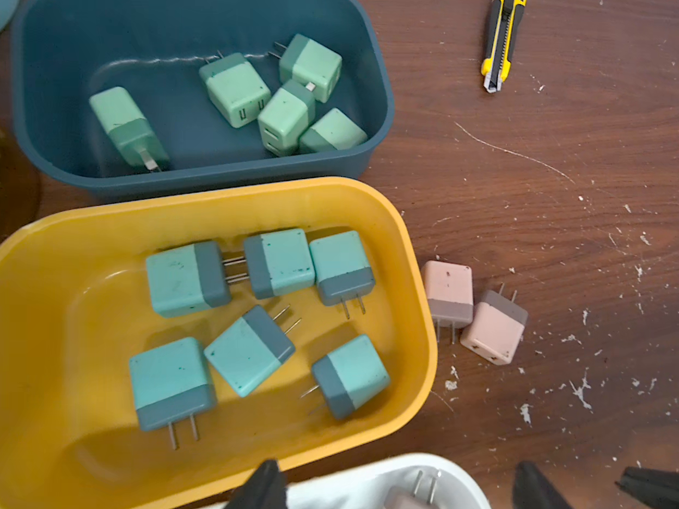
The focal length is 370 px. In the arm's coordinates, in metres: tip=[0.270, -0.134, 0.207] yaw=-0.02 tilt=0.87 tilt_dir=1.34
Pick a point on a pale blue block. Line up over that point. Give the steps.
Pale blue block: pixel (354, 359)
Where the gripper would land: (341, 438)
Error right in the picture ≈ 0.011 m
Error up in the picture ≈ 0.045 m
Picture right, in the arm's axes = (cos(yaw), sin(yaw)) = (cos(-0.02), sin(-0.02)) = (1.000, -0.020)
Picture up, in the arm's axes = (-sin(yaw), cos(yaw)) = (0.020, 1.000)
Move = error right · picture right + error up · picture up = 0.011 · (1.000, -0.020) + 0.045 · (0.020, 1.000) = (0.012, 0.045) m
New position = tip + move = (0.270, -0.134) + (0.012, 0.045) = (0.282, -0.089) m
Length of the move = √(0.012² + 0.045²) = 0.047 m
Already lined up (within 0.02 m)? 0.047 ≥ 0.02, so no
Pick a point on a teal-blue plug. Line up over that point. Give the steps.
Teal-blue plug: pixel (172, 388)
Where the gripper would land: (341, 438)
Error right in the picture ≈ -0.103 m
Error up in the picture ≈ 0.026 m
Picture right, in the arm's axes = (cos(yaw), sin(yaw)) = (cos(-0.02), sin(-0.02)) = (1.000, -0.020)
Picture up, in the arm's axes = (-sin(yaw), cos(yaw)) = (0.020, 1.000)
Move = error right · picture right + error up · picture up = -0.103 · (1.000, -0.020) + 0.026 · (0.020, 1.000) = (-0.102, 0.028) m
New position = tip + move = (0.270, -0.134) + (-0.102, 0.028) = (0.168, -0.106) m
Length of the move = √((-0.102)² + 0.028²) = 0.106 m
Already lined up (within 0.02 m)? 0.106 ≥ 0.02, so no
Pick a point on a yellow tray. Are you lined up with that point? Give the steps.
Yellow tray: pixel (67, 472)
Where the gripper would land: (341, 438)
Error right in the picture ≈ -0.155 m
Error up in the picture ≈ -0.017 m
Picture right, in the arm's axes = (cos(yaw), sin(yaw)) = (cos(-0.02), sin(-0.02)) = (1.000, -0.020)
Picture up, in the arm's axes = (-sin(yaw), cos(yaw)) = (0.020, 1.000)
Move = error right · picture right + error up · picture up = -0.155 · (1.000, -0.020) + (-0.017) · (0.020, 1.000) = (-0.155, -0.014) m
New position = tip + move = (0.270, -0.134) + (-0.155, -0.014) = (0.115, -0.148) m
Length of the move = √((-0.155)² + (-0.014)²) = 0.156 m
Lined up (within 0.02 m)? 0.156 ≥ 0.02, so no
